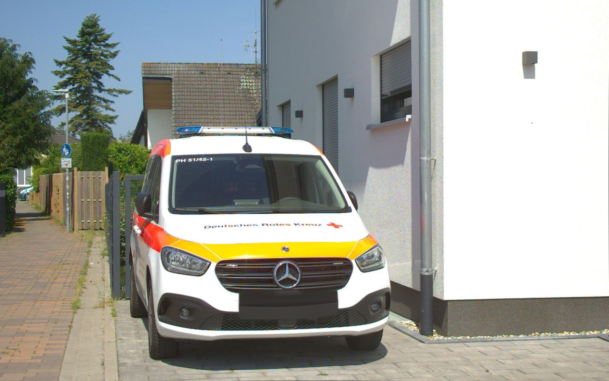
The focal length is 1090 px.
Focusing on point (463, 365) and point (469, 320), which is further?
point (469, 320)

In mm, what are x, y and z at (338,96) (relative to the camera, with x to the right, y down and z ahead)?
(513, -1252, 15268)

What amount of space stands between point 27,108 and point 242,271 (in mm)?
33802

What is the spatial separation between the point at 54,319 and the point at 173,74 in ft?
162

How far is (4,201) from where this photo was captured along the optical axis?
29648 millimetres

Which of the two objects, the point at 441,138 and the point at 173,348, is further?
the point at 441,138

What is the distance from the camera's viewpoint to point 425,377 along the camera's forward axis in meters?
7.65

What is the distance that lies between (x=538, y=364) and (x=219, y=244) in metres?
2.57

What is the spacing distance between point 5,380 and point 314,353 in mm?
2206

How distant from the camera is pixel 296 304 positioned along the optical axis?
7.59m

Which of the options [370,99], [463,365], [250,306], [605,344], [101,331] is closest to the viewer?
[250,306]

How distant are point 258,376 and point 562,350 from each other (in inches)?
105

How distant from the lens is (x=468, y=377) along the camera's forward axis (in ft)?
24.9

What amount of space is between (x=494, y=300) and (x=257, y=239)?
2525 mm

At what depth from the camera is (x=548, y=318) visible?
9.30 meters

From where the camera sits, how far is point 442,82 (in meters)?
9.44

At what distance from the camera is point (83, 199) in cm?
3511

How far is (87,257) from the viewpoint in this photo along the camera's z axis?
21.5 m

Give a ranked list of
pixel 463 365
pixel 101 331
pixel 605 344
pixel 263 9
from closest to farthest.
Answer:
1. pixel 463 365
2. pixel 605 344
3. pixel 101 331
4. pixel 263 9

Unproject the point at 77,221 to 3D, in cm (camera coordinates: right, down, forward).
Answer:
(-796, 122, 3837)

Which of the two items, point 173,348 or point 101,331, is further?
point 101,331

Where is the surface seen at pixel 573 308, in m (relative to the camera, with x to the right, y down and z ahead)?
(2.34, 1.04, 9.40)

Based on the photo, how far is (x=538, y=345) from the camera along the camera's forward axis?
8957 millimetres
